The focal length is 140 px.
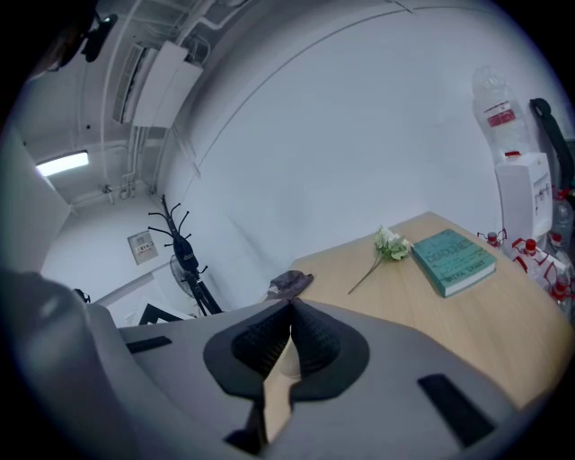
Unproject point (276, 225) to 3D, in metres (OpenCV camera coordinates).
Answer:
(-0.102, -0.045, 1.287)

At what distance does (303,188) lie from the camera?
3.502 ft

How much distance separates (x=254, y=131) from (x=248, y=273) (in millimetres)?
1611

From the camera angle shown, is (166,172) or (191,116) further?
(166,172)

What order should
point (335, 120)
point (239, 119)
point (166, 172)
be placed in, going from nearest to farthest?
point (335, 120) < point (239, 119) < point (166, 172)

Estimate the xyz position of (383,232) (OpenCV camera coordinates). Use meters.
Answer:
(0.467, 0.007, 0.590)

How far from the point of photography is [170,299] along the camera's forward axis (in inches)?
93.45

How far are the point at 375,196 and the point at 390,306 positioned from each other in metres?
0.767

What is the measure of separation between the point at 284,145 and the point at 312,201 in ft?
1.739

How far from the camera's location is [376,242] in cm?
63.3

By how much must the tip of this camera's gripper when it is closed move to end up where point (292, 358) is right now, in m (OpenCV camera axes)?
(0.024, 0.349, 0.235)

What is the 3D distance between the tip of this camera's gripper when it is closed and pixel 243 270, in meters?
1.801

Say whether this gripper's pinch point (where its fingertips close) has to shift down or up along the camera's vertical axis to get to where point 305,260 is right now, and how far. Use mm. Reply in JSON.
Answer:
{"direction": "down", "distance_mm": 186}

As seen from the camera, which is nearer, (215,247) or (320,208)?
(320,208)

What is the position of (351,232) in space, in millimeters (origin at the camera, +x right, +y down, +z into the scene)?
(488, 12, 982)

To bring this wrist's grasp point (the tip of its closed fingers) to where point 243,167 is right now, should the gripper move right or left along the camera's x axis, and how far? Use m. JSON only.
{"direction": "left", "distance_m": 0.437}

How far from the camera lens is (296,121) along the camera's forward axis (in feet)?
3.053

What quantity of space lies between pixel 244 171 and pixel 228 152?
335 mm

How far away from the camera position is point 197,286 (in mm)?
1112

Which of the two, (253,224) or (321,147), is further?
(253,224)

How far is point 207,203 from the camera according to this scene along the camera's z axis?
1.706m

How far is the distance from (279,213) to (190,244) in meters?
0.848

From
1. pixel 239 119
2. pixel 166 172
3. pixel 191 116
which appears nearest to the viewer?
pixel 239 119

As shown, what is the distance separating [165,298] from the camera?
2.306 m

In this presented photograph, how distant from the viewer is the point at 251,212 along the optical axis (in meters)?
1.389

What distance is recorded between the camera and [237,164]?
1.300 meters

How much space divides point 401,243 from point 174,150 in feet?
10.623
